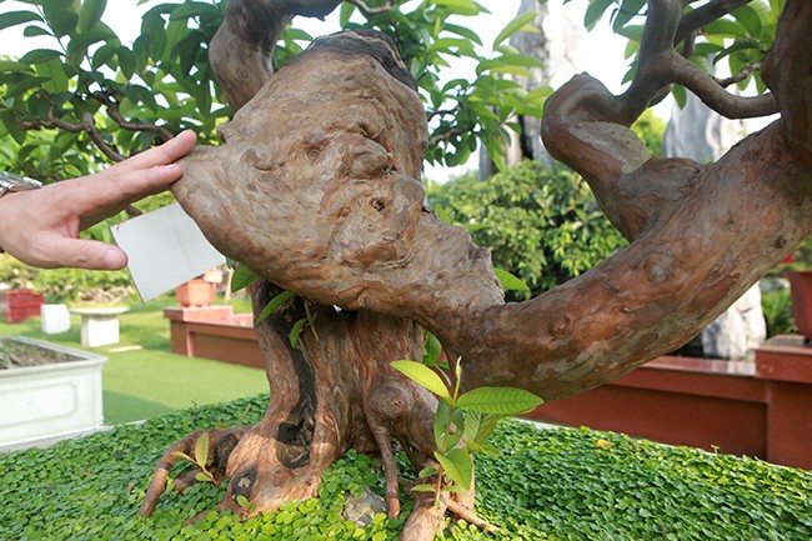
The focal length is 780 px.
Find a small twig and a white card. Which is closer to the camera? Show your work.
Small twig: pixel (74, 129), depth: about 93.1 cm
White card: pixel (165, 250), depth: about 67.6 cm
Comparison: 67.6 < 93.1
Answer: white card
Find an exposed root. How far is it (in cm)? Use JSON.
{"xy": [188, 479], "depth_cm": 87.1}
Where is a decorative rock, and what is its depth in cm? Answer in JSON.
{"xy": [737, 329], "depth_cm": 218.6}
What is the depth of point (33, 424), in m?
1.37
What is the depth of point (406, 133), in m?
0.81
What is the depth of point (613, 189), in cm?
67.6
